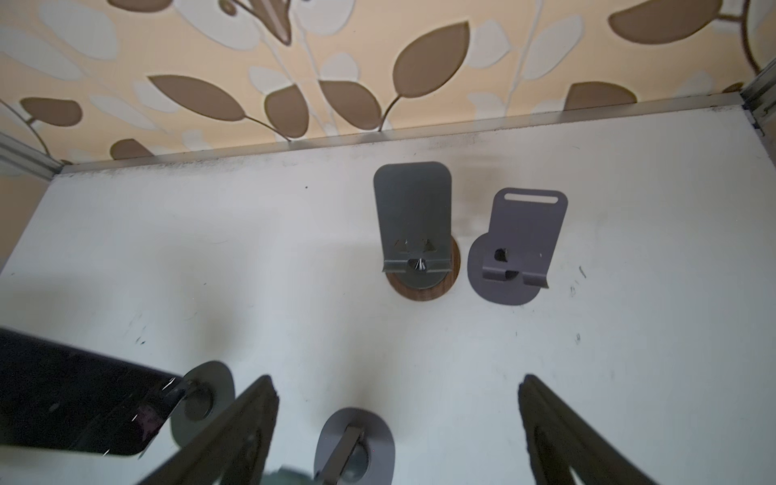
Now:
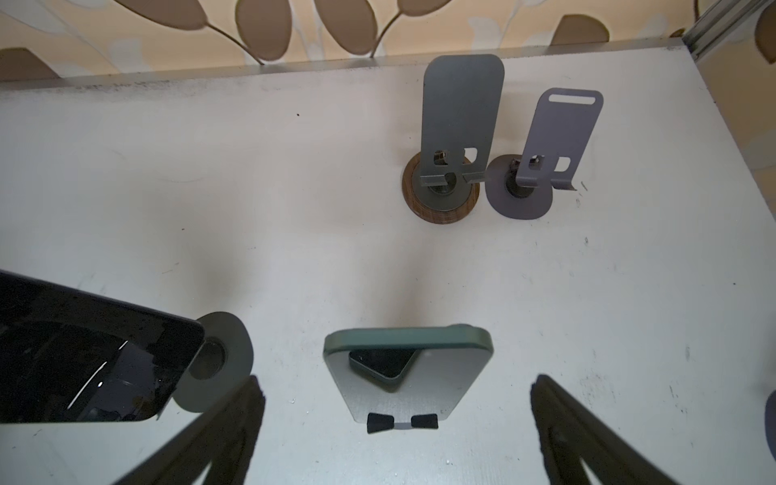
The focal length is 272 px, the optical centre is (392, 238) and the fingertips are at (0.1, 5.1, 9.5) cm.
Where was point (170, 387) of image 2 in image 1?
[156, 429]
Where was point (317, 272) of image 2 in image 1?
[297, 335]
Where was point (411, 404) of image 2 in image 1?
out of view
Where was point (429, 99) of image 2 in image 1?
[381, 198]
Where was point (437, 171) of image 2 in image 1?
[400, 257]
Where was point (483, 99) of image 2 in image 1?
[434, 198]
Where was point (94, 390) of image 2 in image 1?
[91, 429]
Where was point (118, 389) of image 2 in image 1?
[114, 427]
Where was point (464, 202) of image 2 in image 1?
[441, 281]
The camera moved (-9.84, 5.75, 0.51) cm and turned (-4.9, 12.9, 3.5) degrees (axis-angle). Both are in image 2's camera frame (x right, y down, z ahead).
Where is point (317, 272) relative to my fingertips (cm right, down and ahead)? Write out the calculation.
In image 1: (297, 335)
Lens distortion: small
Corrected for the turn = (297, 335) rotated by (4.9, -12.9, -3.5) degrees = (231, 326)
Parallax in x = 231 − 317 = -86 px
Pixels from centre = 231 − 392 = -161 px
Depth = (focal length × move right − pixels from centre × move ahead) ÷ parallax = (272 × (-9.84) − (-161) × 0.51) ÷ (-86) = (-2676.48 − (-82.11)) ÷ (-86) = -2594.37 ÷ (-86) = 30.2 cm
Right of the camera ≈ -8.4 cm
Down from the camera ≈ 3.5 cm
Offset = (right, down, depth) − fingertips = (-8.4, 3.5, 30.2) − (0.1, 5.1, 9.5) = (-8.5, -1.6, 20.7) cm
Would the fingertips close on that exact spot? no
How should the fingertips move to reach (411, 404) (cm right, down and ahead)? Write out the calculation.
In image 1: out of view, so can't triangulate
Depth by eye ≈ 17.6 cm
Right of the camera ≈ 1.2 cm
Down from the camera ≈ 10.0 cm
Offset = (right, down, depth) − fingertips = (1.2, 10.0, 17.6) − (0.1, 5.1, 9.5) = (1.1, 4.9, 8.1) cm
Would the fingertips close on that exact spot? no
